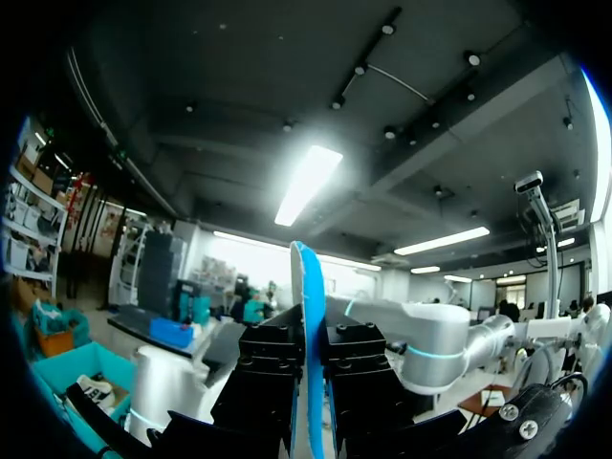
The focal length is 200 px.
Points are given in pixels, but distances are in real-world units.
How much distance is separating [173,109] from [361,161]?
8.644 feet

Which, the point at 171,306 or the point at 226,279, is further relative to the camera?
the point at 226,279

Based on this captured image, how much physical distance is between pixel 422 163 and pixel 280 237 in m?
3.716

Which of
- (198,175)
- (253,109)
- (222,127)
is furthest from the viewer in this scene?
(198,175)

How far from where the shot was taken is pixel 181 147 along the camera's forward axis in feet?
8.587

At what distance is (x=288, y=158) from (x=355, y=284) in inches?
154.13

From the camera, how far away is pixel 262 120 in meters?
2.064

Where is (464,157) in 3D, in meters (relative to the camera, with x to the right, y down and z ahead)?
(1.849, -0.938, 1.795)

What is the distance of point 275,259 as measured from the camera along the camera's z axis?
5.150m

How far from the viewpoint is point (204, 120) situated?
2.062 metres

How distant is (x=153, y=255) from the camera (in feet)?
4.597

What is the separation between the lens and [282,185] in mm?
3296

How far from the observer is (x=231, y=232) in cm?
480.5

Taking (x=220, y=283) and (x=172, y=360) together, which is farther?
(x=220, y=283)

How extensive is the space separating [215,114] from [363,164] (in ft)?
6.671

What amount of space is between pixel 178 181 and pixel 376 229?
4.479 m

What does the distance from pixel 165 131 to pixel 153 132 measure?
26.8cm

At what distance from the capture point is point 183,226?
4661 millimetres

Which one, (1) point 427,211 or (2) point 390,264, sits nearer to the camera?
(1) point 427,211

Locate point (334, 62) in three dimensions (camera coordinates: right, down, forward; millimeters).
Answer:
(194, -1464, 1247)

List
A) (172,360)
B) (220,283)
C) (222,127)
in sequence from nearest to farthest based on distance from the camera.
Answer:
(172,360) < (222,127) < (220,283)

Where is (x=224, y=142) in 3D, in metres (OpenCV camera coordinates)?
(-1.094, -1.154, 2.185)

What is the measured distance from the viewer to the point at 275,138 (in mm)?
2349
